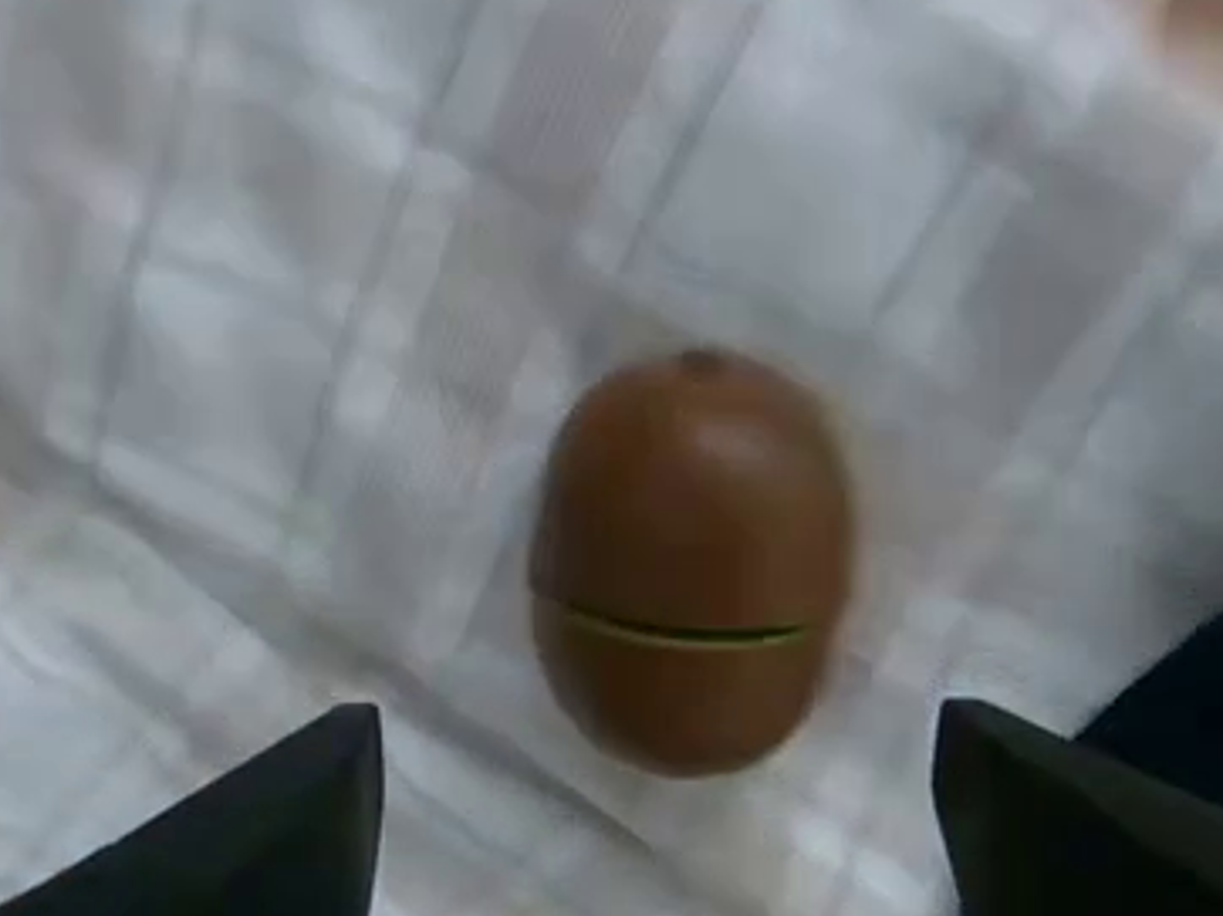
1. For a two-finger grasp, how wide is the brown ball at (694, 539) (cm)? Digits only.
4.7
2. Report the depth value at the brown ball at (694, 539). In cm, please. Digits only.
15.3
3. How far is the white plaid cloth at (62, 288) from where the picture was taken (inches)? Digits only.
7.4
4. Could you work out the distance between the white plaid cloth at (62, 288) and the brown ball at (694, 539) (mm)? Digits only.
119
